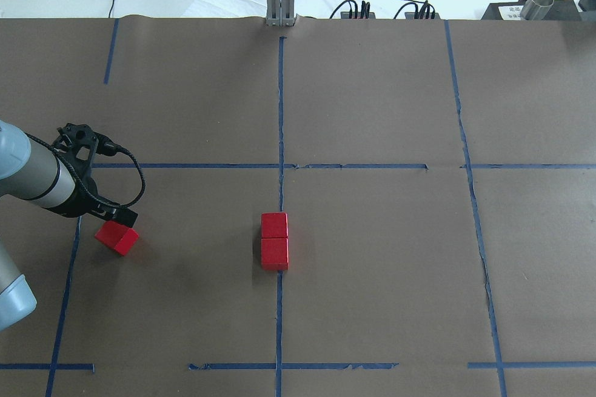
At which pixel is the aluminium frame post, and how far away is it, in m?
(279, 12), 0.992 m
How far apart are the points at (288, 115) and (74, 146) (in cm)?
46.3
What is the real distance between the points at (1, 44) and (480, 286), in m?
1.198
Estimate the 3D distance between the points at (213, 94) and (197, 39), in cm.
16.4
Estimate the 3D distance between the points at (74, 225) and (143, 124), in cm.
26.0
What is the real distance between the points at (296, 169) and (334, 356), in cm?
38.2
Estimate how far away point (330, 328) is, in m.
0.780
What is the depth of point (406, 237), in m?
0.846
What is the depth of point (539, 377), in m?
0.756
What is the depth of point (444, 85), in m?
0.974
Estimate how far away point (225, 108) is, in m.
0.946
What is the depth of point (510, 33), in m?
1.028
